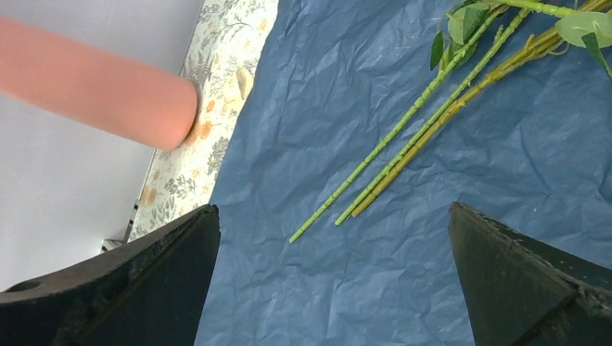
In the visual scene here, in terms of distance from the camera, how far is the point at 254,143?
19.41 inches

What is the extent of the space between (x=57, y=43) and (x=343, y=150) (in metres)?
0.41

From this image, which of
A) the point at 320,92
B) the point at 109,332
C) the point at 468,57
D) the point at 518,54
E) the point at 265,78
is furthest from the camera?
the point at 265,78

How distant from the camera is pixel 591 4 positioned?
223mm

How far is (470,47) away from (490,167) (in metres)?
0.09

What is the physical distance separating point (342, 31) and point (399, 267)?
255 millimetres

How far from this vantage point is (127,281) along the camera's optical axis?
0.292 ft

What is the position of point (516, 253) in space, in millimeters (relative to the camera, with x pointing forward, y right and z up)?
(91, 50, -19)

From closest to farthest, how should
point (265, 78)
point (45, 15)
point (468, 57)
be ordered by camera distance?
point (468, 57)
point (265, 78)
point (45, 15)

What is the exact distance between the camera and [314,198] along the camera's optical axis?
0.40 m

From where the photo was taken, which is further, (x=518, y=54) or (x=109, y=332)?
(x=518, y=54)

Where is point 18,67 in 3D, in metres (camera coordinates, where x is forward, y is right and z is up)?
(0.503, -0.347, 0.128)

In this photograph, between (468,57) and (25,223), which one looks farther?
(25,223)

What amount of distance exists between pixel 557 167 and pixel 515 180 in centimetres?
2.8

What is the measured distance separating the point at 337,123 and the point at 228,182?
0.565ft

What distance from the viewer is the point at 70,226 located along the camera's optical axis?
76.6cm

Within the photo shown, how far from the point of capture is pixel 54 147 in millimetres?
725

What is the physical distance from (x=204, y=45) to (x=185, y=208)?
0.940 ft

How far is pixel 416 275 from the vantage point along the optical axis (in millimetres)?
304

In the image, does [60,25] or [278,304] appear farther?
[60,25]

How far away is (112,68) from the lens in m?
0.57

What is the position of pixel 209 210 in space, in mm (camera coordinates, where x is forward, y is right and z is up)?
(142, -33, -13)

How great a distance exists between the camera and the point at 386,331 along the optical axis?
312mm
